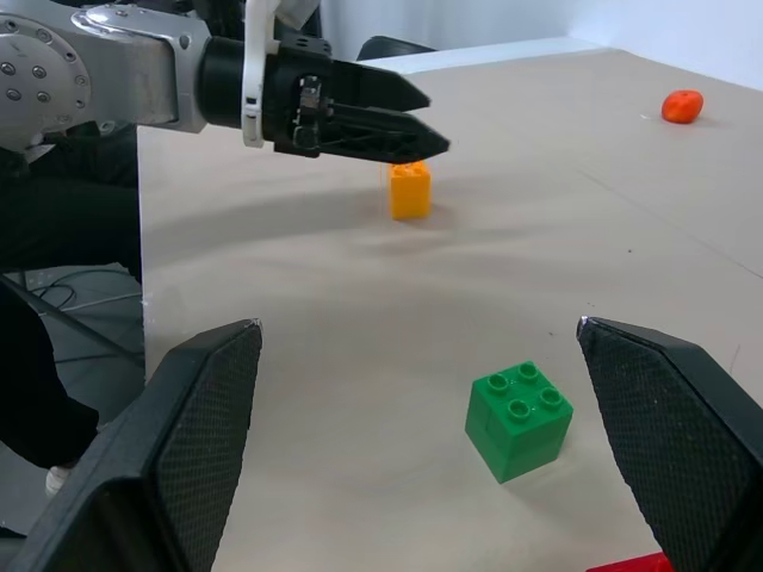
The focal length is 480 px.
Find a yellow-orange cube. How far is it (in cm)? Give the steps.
Location: (409, 179)
Edge pixels: (389, 190), (429, 190)
Size in the image = 429 - 389 = 40 px
Real size: about 3.1 cm
Depth = focal length * real size / size in the image = 480 * 3.1 / 40 = 37.2 cm
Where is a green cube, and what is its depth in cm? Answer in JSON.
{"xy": [518, 416], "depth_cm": 18.6}
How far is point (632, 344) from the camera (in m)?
0.082
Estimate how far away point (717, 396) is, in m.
0.066
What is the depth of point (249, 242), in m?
0.352
